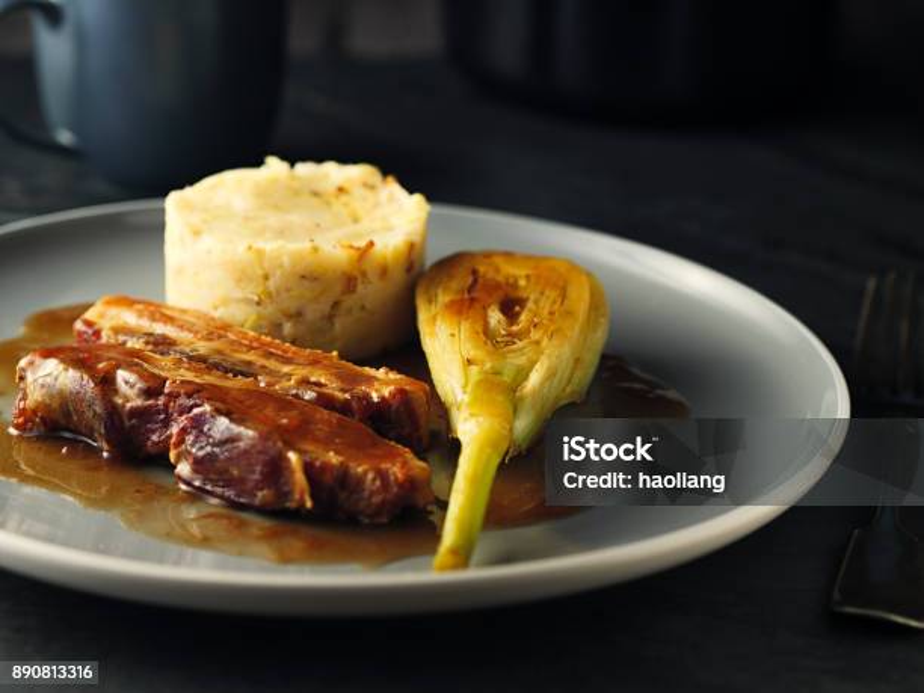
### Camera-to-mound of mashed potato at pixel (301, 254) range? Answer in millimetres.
629

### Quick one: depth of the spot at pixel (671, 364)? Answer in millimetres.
651

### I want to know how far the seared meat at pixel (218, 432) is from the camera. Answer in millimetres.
552

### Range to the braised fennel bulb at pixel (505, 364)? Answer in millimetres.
592

